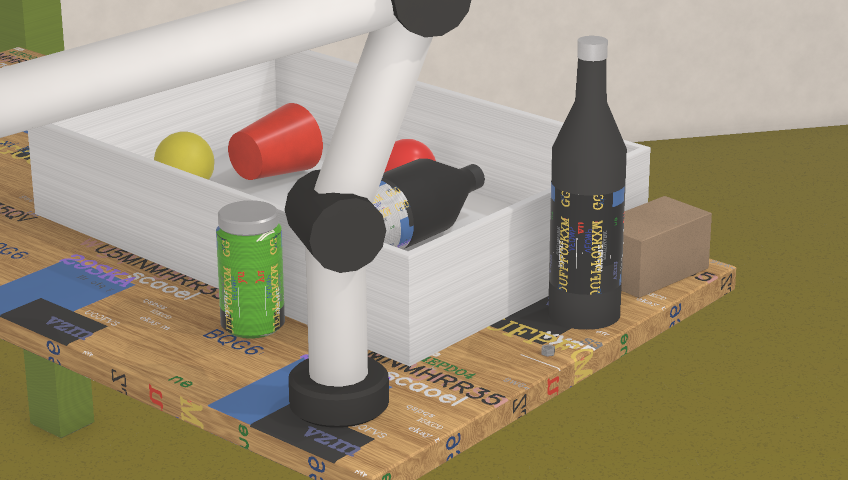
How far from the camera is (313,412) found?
1.835 metres

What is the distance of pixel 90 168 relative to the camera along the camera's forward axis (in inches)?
87.42

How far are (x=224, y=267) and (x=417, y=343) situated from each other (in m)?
0.212

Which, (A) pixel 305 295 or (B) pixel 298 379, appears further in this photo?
(A) pixel 305 295

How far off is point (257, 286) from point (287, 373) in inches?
4.00

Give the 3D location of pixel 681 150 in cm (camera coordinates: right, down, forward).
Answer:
(63.6, -22.1, 483.9)

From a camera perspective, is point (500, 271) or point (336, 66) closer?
point (500, 271)

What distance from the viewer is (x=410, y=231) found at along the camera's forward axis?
2.167 metres

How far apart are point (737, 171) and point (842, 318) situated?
32.33 inches

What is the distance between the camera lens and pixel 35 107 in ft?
5.309

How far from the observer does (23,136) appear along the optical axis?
8.420 ft

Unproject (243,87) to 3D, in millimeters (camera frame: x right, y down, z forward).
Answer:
(-232, -196, 2517)

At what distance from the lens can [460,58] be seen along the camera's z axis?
15.449 feet

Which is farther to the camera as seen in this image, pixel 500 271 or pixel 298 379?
pixel 500 271

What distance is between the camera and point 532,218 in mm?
2047

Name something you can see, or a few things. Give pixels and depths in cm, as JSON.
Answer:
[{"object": "jar", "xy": [250, 269], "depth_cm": 197.7}, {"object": "box", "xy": [663, 245], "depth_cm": 210.1}]

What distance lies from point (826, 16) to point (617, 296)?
9.884 feet

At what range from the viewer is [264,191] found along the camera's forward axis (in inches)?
93.62
